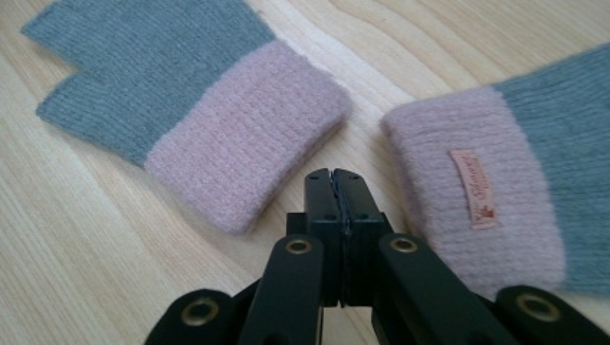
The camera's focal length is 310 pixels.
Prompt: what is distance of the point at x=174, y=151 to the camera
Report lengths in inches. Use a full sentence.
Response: The point at x=174, y=151 appears at a camera distance of 5.2 inches.

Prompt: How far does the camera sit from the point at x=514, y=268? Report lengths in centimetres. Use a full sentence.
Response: From the viewpoint of this photo, the point at x=514, y=268 is 11.7 centimetres away.

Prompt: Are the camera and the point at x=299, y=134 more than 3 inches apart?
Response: yes

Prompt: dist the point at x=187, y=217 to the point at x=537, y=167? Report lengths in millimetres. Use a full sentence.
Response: The actual distance between the point at x=187, y=217 and the point at x=537, y=167 is close to 148 millimetres.

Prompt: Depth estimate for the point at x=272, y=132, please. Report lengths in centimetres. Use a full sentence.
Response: The camera sees the point at x=272, y=132 at a depth of 13.3 centimetres.

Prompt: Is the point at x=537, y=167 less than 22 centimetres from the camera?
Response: yes

